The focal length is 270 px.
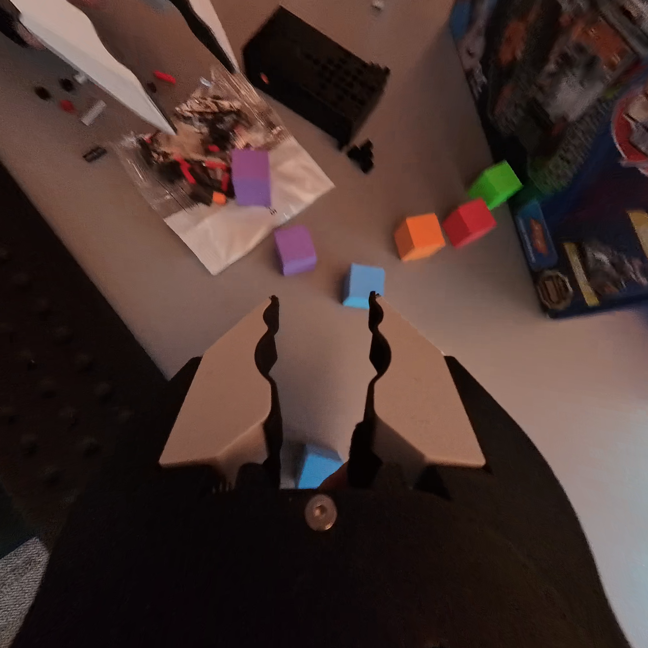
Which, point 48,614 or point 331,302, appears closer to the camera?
point 48,614

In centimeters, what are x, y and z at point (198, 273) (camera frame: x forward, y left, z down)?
(20.5, 9.5, -3.8)

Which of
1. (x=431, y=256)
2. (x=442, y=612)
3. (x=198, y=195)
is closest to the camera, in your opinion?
(x=442, y=612)

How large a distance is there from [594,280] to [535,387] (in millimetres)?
92

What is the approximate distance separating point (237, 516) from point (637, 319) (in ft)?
1.197

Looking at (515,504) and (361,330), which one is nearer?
(515,504)

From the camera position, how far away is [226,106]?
22.0 centimetres

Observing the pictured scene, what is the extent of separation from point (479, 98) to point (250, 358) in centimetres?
32.7

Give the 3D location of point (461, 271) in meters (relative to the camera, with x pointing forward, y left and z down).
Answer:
(0.235, -0.118, -0.045)

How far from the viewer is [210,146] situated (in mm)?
215

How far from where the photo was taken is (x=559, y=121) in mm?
190

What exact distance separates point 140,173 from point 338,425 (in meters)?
0.242

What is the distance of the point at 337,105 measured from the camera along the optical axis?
218 mm

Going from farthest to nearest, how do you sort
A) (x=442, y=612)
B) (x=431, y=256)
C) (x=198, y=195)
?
(x=431, y=256)
(x=198, y=195)
(x=442, y=612)

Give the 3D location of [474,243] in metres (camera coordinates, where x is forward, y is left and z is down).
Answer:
(0.241, -0.133, -0.072)

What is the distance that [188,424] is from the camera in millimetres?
69

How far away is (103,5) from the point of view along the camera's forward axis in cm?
22.9

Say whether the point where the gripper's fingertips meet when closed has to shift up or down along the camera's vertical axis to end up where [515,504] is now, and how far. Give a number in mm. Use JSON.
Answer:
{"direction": "down", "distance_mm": 51}

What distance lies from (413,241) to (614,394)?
0.730ft

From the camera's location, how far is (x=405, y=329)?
10.6cm

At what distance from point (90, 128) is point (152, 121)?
10.8 centimetres

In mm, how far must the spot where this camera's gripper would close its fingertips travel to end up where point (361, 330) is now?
72

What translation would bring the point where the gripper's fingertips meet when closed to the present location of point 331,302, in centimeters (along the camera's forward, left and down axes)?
(6.3, -0.6, -0.2)

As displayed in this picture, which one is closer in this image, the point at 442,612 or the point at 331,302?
the point at 442,612

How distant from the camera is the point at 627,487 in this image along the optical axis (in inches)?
8.71

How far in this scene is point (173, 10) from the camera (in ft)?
0.778

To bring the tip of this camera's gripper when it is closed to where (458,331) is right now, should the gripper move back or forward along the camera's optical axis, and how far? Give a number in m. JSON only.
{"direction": "forward", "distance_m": 0.073}
